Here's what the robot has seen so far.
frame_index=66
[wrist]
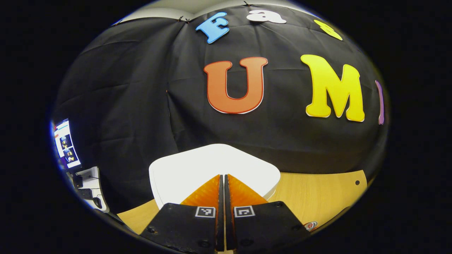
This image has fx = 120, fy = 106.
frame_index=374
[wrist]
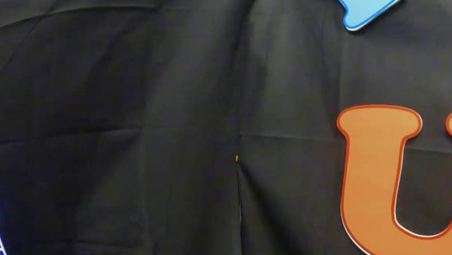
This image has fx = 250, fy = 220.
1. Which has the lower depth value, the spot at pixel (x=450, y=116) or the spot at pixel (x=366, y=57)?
That would be the spot at pixel (x=450, y=116).
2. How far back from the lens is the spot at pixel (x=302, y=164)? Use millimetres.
Roughly 472 millimeters from the viewpoint.
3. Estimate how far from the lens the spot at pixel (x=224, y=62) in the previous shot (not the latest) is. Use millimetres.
Roughly 455 millimeters from the viewpoint.
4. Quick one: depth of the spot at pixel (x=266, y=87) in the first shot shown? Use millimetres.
About 410 millimeters.
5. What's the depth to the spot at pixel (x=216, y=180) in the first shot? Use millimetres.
Maybe 128 millimeters.
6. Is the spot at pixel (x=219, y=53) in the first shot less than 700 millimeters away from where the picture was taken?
yep
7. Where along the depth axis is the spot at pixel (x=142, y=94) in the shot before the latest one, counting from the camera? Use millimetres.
484 millimeters, roughly.
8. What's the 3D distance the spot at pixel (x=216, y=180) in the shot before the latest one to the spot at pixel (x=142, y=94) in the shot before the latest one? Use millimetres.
Best guess: 660 millimeters.
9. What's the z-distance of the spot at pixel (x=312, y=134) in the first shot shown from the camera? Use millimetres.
That's 357 millimeters.
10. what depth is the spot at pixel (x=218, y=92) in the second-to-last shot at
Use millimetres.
Its depth is about 500 millimeters.
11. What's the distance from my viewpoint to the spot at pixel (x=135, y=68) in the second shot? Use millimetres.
I'd estimate 580 millimeters.
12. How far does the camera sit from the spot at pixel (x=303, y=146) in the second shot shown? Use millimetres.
Around 476 millimeters.
